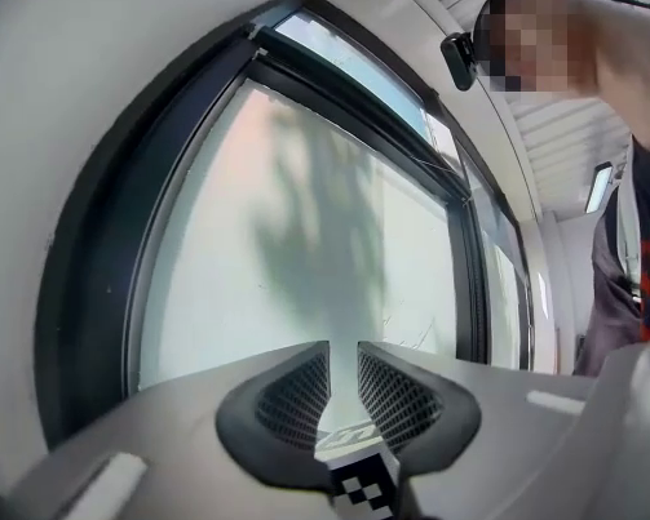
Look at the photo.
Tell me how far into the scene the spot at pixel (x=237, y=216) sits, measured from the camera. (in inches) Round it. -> 11 in
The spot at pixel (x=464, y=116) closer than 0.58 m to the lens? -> no
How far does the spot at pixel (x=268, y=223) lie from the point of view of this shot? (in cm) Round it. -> 31 cm
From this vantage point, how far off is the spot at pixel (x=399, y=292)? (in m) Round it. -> 0.46 m
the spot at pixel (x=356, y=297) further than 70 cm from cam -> no
